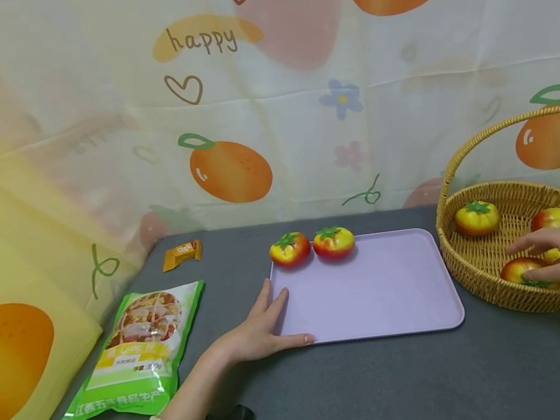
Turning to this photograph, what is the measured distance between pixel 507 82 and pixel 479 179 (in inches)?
8.14

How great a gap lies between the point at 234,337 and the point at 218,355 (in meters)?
0.030

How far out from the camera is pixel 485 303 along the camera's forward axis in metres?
0.426

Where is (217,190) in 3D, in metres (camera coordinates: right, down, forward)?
(-0.123, -0.044, 0.668)

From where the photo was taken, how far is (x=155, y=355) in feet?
1.626

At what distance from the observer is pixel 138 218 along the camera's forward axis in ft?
2.350

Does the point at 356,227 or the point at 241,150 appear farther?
the point at 356,227

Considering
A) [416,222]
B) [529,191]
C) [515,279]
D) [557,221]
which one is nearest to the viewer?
[515,279]

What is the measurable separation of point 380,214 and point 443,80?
32.2cm

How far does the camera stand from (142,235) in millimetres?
744

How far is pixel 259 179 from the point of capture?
0.626 meters

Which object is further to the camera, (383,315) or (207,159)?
(207,159)

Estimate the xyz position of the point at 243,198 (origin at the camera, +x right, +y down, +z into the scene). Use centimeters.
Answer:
(-7.4, -2.6, 67.4)

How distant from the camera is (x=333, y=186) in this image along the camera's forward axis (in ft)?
2.019

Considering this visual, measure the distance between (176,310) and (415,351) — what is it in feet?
1.241

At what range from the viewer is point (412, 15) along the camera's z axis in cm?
39.5

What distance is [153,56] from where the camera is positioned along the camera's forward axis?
48.1 centimetres

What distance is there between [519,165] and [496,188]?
0.085 metres

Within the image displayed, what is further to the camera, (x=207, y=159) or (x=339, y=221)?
(x=339, y=221)

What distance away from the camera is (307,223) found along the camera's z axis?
0.722 m

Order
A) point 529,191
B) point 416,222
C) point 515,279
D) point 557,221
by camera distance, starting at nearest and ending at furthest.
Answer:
point 515,279
point 557,221
point 529,191
point 416,222

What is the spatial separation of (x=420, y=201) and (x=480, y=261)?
0.628 ft

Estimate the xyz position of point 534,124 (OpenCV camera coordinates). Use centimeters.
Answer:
(43.8, -16.4, 47.0)
